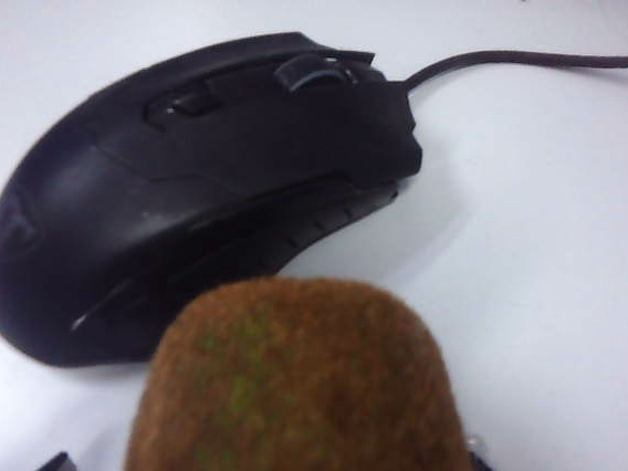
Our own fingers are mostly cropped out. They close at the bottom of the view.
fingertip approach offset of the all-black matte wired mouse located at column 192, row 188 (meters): 0.039
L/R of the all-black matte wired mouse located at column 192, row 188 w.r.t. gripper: left
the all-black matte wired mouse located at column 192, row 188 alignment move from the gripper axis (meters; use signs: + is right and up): [-0.018, 0.038]
